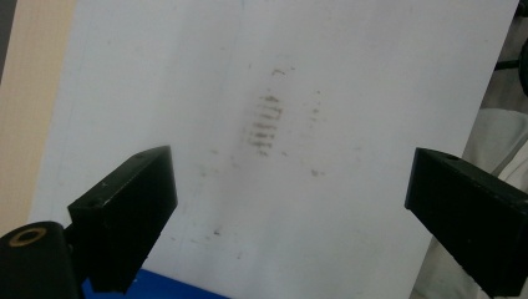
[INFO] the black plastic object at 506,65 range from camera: 83 cm.
